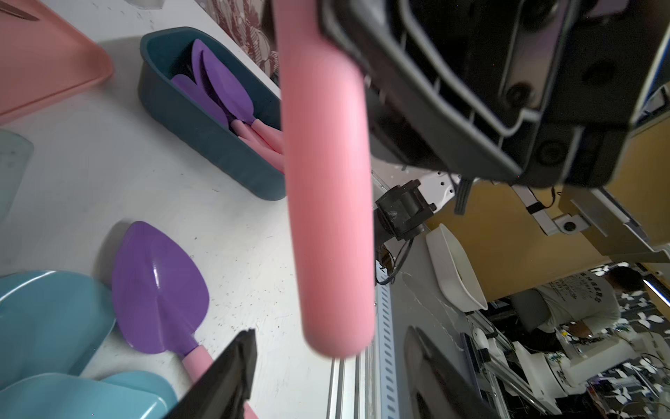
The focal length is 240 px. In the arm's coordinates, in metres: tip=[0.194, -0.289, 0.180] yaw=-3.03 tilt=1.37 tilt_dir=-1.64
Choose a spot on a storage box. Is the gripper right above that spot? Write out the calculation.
Storage box: pixel (202, 133)
Where the gripper would land: (181, 405)
Gap right in the image ≈ -0.093 m (measured parallel to the ground, though from here the point appears right of the landing spot)
Gap up in the image ≈ 0.226 m
Image right, in the arm's axes = (cos(yaw), sin(yaw)) = (cos(-3.03), sin(-3.03)) = (-0.994, -0.111)
Image up, in the arm's axes = (-sin(yaw), cos(yaw)) = (0.111, -0.994)
Move = gap right · image right + gap up · image up = -0.093 · (-0.994, -0.111) + 0.226 · (0.111, -0.994) = (0.118, -0.214) m
Goal = tip + move = (0.194, -0.289) + (0.118, -0.214) = (0.312, -0.503) m
Length of the move = √(0.118² + (-0.214)²) = 0.244 m
Lined up (within 0.02 m)? 0.244 ≥ 0.02, so no
